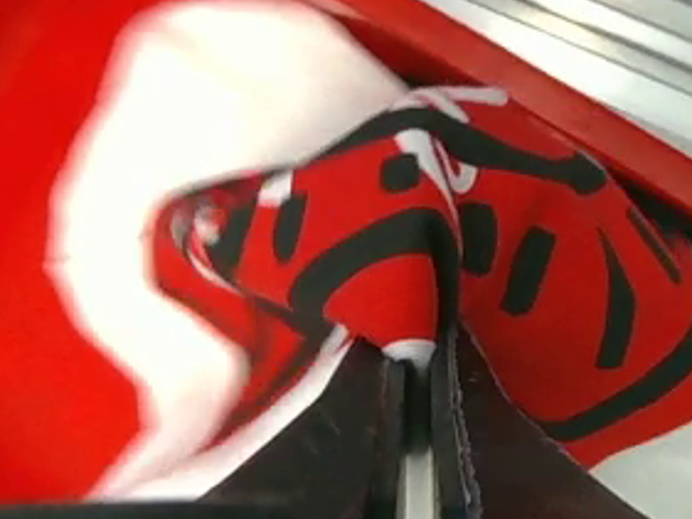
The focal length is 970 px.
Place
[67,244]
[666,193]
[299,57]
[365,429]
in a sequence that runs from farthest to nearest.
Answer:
[67,244] → [299,57] → [666,193] → [365,429]

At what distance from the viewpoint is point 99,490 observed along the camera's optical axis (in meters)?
0.40

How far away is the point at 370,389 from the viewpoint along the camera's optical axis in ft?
0.36

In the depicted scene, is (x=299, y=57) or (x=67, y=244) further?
(x=67, y=244)

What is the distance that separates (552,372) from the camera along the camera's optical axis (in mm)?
156

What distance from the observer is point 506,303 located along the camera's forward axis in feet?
0.50

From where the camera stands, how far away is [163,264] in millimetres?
364

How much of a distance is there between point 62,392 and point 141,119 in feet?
0.39

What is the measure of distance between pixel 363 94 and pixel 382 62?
1.3 cm

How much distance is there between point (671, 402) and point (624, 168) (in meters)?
0.12

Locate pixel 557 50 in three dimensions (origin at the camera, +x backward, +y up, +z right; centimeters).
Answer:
(-38.2, 8.4, 8.5)

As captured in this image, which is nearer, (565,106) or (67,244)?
(565,106)

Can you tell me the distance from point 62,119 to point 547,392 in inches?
11.92

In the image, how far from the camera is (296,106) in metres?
0.35

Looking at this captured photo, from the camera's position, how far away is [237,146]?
1.161ft

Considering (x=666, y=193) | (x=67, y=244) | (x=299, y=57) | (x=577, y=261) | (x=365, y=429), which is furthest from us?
(x=67, y=244)

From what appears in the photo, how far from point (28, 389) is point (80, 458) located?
1.43 inches

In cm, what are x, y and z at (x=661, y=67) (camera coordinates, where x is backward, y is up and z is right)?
(-37.5, 7.7, 12.6)

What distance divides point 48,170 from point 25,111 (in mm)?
27

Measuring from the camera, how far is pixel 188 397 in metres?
0.36

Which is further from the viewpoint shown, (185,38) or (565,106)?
(185,38)

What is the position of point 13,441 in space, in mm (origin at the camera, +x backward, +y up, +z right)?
(-414, -75, -136)

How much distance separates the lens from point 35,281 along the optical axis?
0.41m
